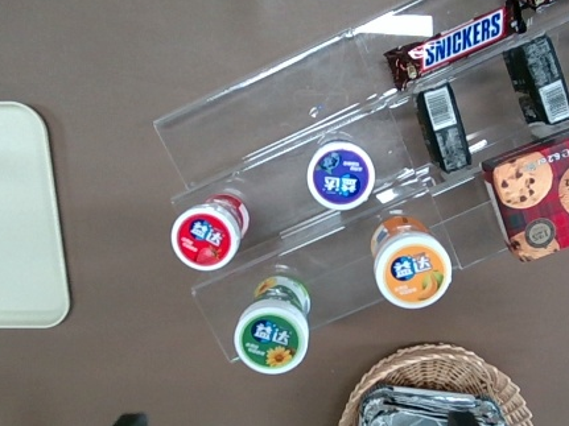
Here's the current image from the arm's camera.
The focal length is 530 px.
the point at (565, 264) range from camera = 56.3 centimeters
depth of the point at (184, 292) = 61.1 centimeters
depth of the point at (403, 110) = 54.9 centimeters
straight-line distance the point at (565, 264) to the point at (403, 110) = 25.4 centimeters
